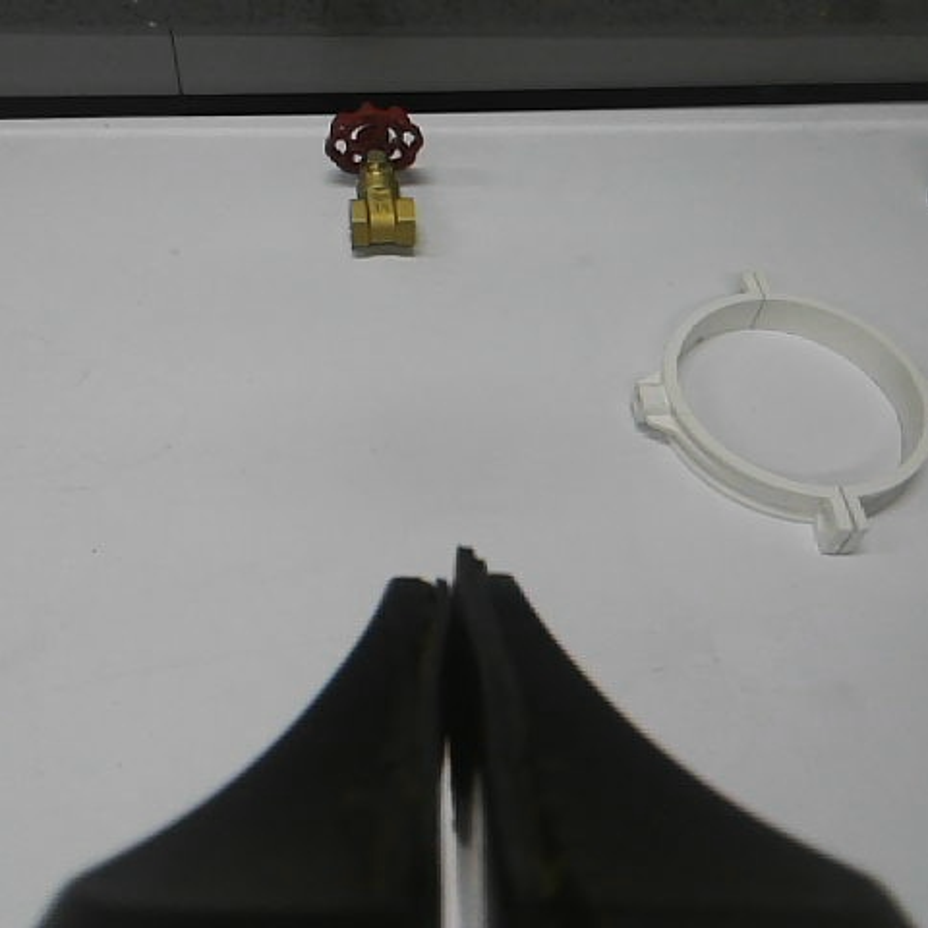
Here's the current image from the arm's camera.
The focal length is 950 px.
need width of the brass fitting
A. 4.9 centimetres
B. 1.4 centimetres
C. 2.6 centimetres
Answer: C.
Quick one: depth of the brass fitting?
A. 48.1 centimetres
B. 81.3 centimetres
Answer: A.
